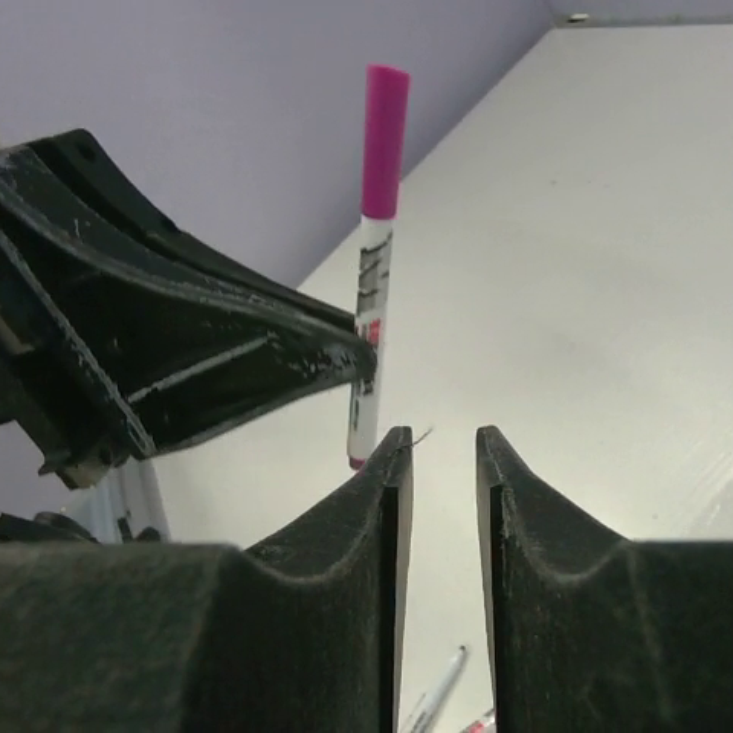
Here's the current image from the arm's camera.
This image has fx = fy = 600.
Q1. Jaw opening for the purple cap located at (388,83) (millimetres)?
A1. 10 mm

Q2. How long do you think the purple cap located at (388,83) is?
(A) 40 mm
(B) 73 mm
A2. A

